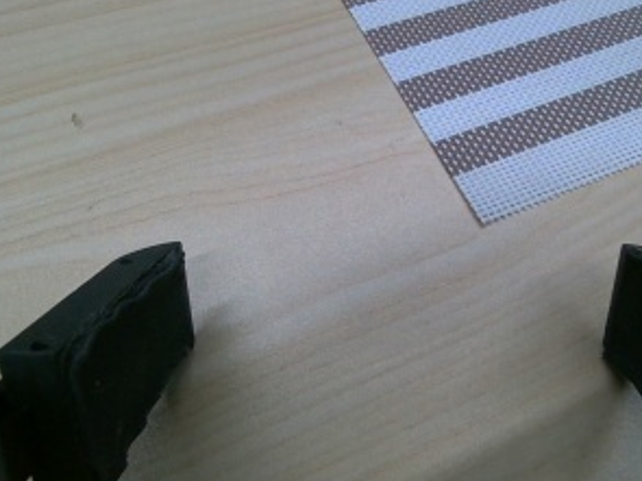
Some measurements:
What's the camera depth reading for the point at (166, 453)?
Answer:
9.2 cm
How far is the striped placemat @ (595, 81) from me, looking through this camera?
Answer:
12.8 cm
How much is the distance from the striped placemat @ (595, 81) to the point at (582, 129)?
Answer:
1.9 cm
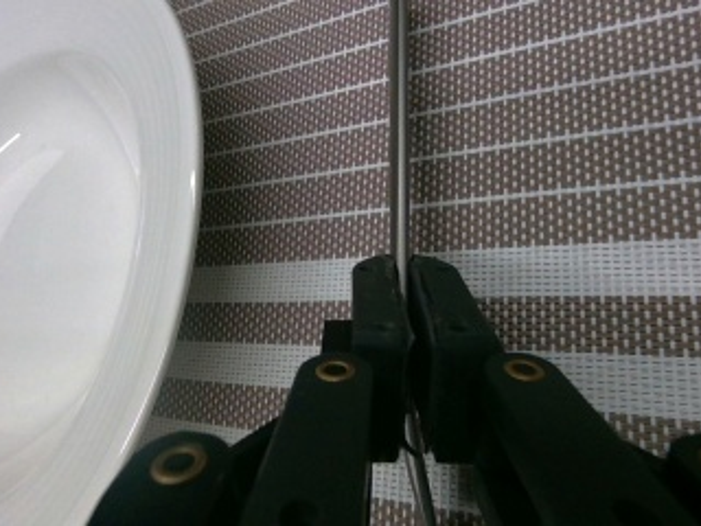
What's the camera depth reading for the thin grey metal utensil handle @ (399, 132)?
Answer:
12.1 cm
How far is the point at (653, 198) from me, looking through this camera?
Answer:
9.5 cm
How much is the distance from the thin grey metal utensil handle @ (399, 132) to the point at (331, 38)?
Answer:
4.6 cm
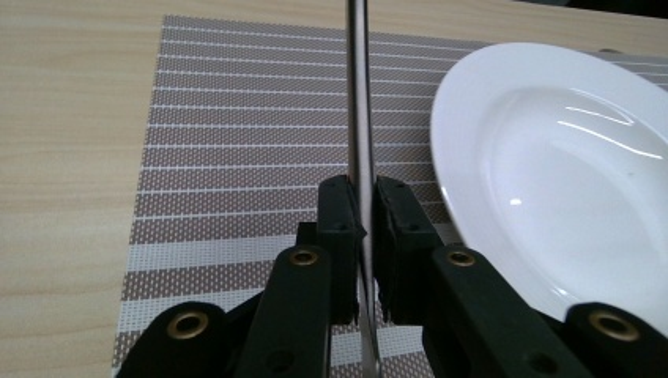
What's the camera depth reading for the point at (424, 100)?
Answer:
22.2 cm
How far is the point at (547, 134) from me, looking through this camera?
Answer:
21.5 cm
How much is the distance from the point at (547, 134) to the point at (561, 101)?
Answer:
2.3 cm
